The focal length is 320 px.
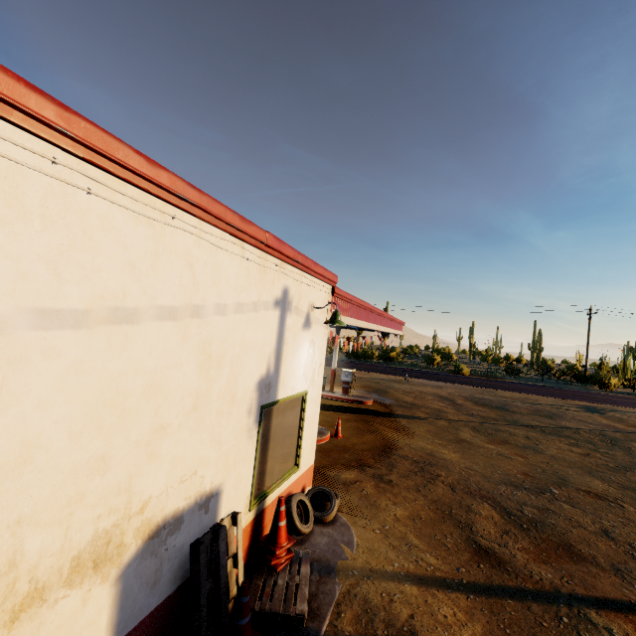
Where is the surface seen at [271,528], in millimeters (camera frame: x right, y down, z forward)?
(-717, 3263, 4938)

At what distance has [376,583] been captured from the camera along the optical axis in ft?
15.9

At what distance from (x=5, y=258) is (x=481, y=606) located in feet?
22.5

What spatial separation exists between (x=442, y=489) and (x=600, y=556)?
10.1 ft

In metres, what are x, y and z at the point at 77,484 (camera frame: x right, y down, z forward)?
(-1.84, 1.27, 2.43)

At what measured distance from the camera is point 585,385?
3294 cm

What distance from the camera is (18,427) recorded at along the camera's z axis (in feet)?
6.75

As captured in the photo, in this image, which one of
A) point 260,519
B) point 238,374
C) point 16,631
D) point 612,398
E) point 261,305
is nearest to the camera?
point 16,631

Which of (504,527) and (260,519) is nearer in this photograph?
(260,519)

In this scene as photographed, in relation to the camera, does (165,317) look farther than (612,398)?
No

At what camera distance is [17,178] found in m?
1.94

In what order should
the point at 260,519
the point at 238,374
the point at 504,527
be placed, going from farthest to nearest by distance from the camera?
the point at 504,527, the point at 260,519, the point at 238,374

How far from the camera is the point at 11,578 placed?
2.09m

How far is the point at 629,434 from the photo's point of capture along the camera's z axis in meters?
14.9

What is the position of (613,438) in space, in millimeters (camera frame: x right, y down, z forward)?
(13197, 5390, 14195)

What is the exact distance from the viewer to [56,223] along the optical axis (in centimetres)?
215

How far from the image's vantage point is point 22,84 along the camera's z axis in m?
1.86

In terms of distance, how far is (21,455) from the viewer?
2084 mm

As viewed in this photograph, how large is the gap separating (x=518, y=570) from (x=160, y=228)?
758 centimetres

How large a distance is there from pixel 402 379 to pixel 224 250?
24817 millimetres

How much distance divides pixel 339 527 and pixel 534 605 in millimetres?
3176

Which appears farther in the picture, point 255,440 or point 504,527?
point 504,527

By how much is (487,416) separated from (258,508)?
50.8 feet
